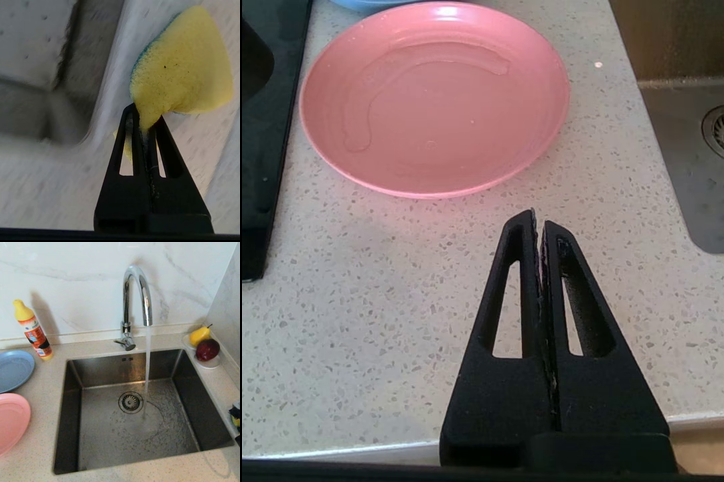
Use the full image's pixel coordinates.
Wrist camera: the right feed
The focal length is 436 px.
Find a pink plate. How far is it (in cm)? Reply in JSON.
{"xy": [433, 97], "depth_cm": 36.6}
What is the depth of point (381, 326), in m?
0.28
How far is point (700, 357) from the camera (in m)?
0.27
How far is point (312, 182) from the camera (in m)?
0.32
